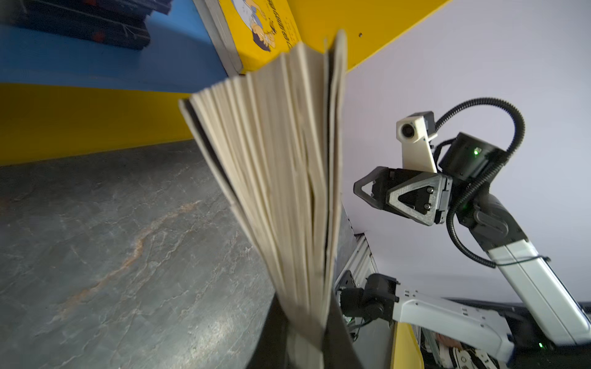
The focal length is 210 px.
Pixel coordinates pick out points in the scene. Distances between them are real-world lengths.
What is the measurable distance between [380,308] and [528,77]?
63.6cm

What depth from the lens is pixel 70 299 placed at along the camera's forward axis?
0.202m

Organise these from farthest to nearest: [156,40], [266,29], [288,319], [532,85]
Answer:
1. [532,85]
2. [266,29]
3. [156,40]
4. [288,319]

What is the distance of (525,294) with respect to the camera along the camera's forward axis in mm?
323

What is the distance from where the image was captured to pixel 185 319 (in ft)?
0.882

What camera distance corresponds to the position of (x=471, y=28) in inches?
21.16

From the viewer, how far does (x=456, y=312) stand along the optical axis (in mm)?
408

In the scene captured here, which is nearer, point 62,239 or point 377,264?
point 62,239

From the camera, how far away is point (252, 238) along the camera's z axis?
7.2cm

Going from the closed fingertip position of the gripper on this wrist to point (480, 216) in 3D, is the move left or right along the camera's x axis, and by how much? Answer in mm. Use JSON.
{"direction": "right", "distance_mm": 284}

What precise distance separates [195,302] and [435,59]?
0.769 meters

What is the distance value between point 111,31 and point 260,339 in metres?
0.213

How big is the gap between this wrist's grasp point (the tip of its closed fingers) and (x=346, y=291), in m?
0.507

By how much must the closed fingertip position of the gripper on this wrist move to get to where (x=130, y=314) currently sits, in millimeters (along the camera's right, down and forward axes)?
(-187, 87, 137)

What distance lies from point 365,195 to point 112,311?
33.3cm

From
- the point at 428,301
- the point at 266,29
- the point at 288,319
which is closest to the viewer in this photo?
the point at 288,319

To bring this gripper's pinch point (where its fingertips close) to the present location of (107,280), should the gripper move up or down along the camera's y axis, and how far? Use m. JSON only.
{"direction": "down", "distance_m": 0.049}

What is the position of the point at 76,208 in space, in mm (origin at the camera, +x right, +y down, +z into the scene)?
(-239, 26, 223)

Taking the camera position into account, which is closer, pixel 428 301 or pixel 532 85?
pixel 428 301

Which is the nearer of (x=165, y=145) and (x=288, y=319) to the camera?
(x=288, y=319)

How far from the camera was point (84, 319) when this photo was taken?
20.4cm

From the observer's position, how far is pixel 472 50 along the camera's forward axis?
0.546 meters

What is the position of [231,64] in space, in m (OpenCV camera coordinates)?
(-0.082, -0.133, 0.252)

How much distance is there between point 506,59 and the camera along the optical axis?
0.523 m

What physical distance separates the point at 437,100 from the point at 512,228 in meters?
0.415

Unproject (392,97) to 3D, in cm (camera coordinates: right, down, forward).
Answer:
(29.0, -24.5, 64.7)

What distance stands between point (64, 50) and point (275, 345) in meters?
0.212
